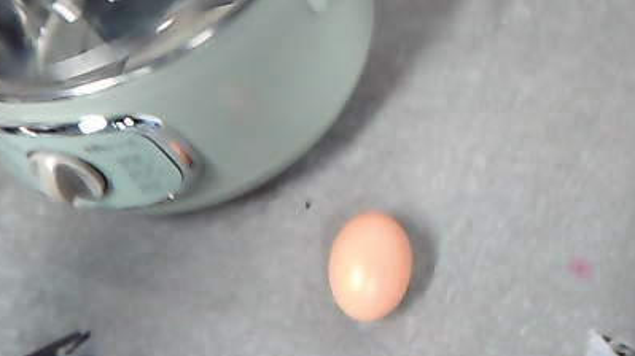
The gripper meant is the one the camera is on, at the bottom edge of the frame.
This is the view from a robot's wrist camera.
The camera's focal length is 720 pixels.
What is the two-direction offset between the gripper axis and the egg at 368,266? right by 0.6cm, then down by 8.3cm
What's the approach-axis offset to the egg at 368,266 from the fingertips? 21.0cm
